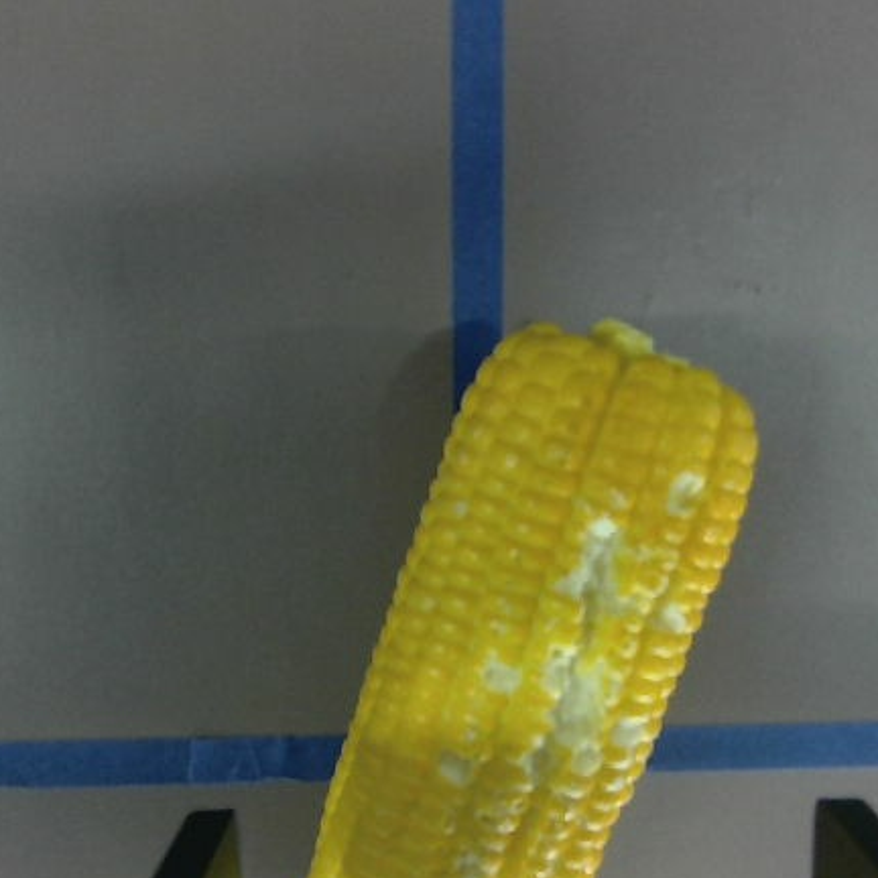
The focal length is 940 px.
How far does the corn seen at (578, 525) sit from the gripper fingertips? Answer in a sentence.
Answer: That's about 2.1 inches.
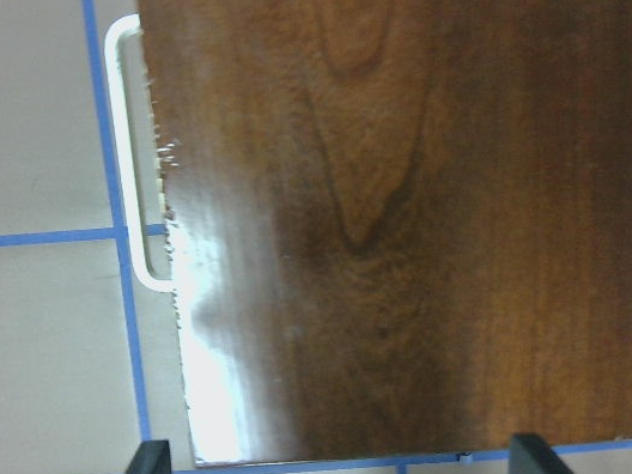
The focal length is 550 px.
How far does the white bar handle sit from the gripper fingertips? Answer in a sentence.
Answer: That's about 11.3 inches.
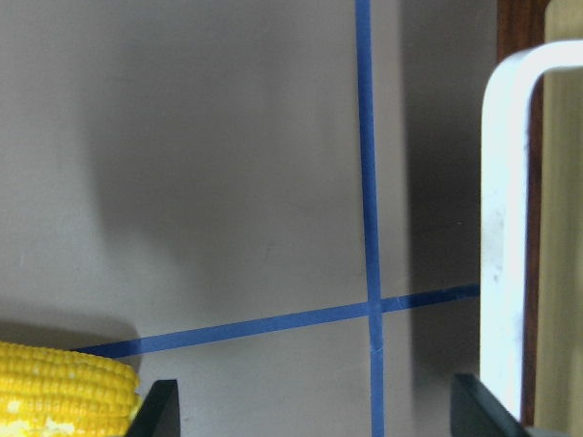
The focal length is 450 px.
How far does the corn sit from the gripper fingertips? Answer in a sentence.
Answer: That's about 5.6 inches.
